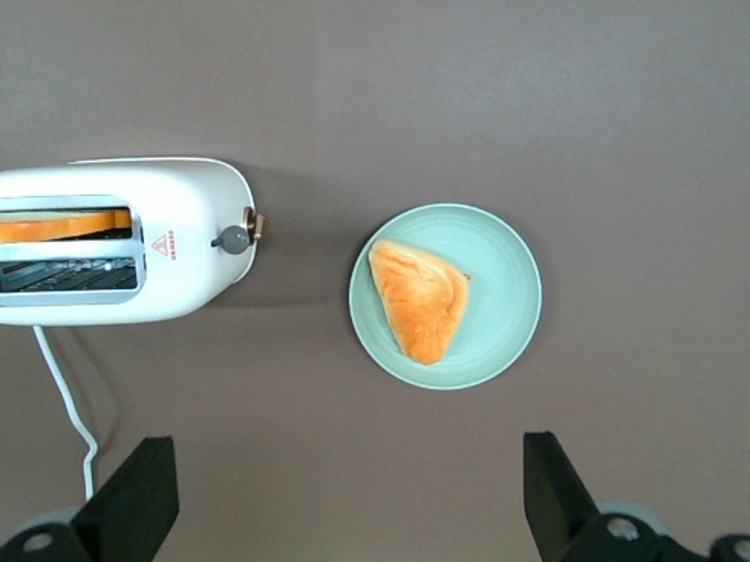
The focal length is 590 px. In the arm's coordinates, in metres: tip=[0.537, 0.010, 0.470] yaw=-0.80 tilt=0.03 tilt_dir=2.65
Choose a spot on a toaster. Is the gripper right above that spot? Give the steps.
Toaster: pixel (173, 241)
Spot straight below the gripper: (398, 217)
Error right in the image ≈ -0.174 m
Error up in the image ≈ 0.003 m
Image right, in the arm's axes = (cos(yaw), sin(yaw)) = (cos(-0.80), sin(-0.80)) = (0.697, -0.717)
Image up, in the arm's axes = (-sin(yaw), cos(yaw)) = (0.717, 0.697)
Move = error right × image right + error up × image up = -0.174 × (0.697, -0.717) + 0.003 × (0.717, 0.697) = (-0.119, 0.127) m
New position = tip + move = (0.537, 0.010) + (-0.119, 0.127) = (0.418, 0.137) m
Distance to move = √((-0.119)² + 0.127²) = 0.174 m
Lined up (within 0.02 m)? 0.174 ≥ 0.02, so no
